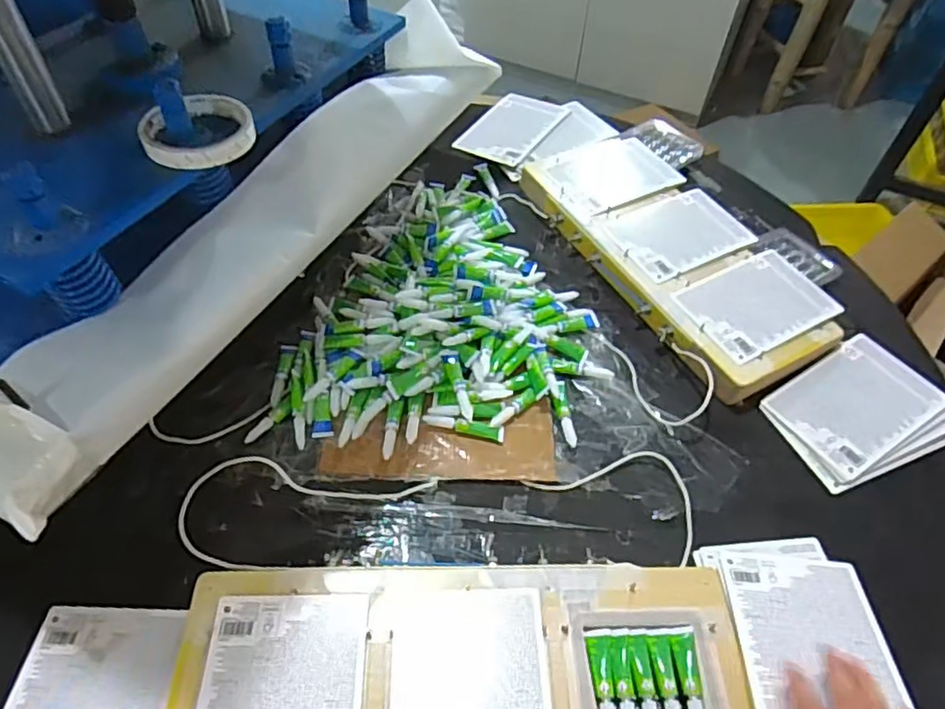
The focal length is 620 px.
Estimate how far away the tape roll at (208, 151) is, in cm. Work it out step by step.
Edge pixels: (141, 145), (253, 118)
Actual size ~ 9.9 cm
Apparent size = sqrt((253 - 141)**2 + (145 - 118)**2) = 115 px
Depth = focal length * actual size / apparent size = 620 * 9.9 / 115 = 53.4 cm
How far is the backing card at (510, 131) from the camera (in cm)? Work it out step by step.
Edge pixels: (452, 146), (569, 108)
Actual size ~ 19.0 cm
Apparent size = sqrt((569 - 452)**2 + (146 - 108)**2) = 123 px
Depth = focal length * actual size / apparent size = 620 * 19.0 / 123 = 95.8 cm
